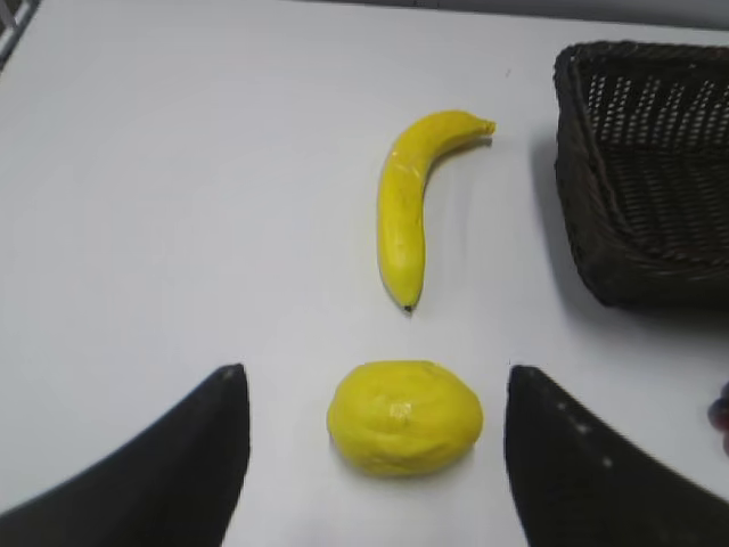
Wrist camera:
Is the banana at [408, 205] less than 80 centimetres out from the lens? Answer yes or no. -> Yes
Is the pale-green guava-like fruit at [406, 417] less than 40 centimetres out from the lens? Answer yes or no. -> Yes
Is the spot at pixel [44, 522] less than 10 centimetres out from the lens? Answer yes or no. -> Yes
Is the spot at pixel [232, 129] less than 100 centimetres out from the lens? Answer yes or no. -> Yes
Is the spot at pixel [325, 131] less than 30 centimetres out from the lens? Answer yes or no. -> No
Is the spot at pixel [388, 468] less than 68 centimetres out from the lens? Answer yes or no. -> Yes
